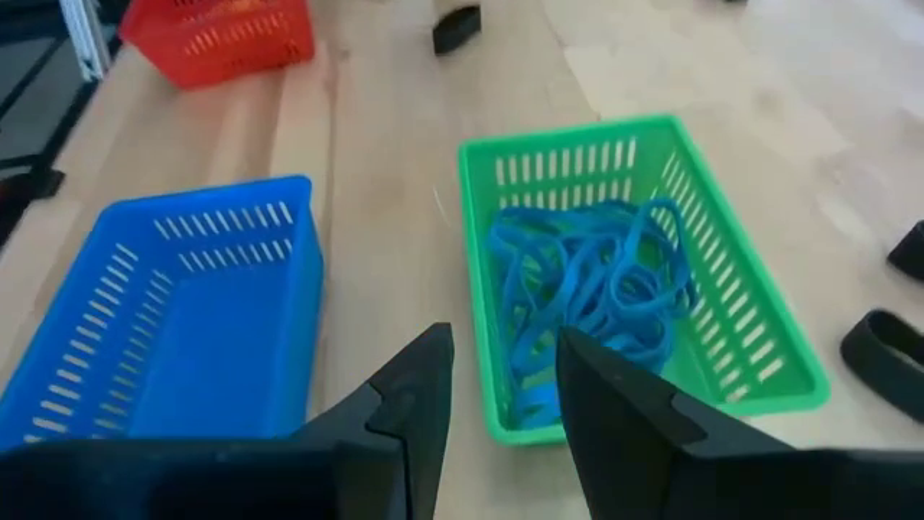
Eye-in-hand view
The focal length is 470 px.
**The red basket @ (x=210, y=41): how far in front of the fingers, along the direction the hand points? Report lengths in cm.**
33.0 cm

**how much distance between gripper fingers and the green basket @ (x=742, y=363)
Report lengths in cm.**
13.1 cm

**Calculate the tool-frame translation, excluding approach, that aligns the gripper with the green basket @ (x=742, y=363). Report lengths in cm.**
10.2 cm to the right and 4.9 cm down

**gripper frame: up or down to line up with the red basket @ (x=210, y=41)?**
up

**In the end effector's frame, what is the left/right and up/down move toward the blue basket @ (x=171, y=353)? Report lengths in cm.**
16.7 cm to the left and 7.9 cm down

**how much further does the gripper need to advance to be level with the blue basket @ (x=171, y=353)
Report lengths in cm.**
11.9 cm

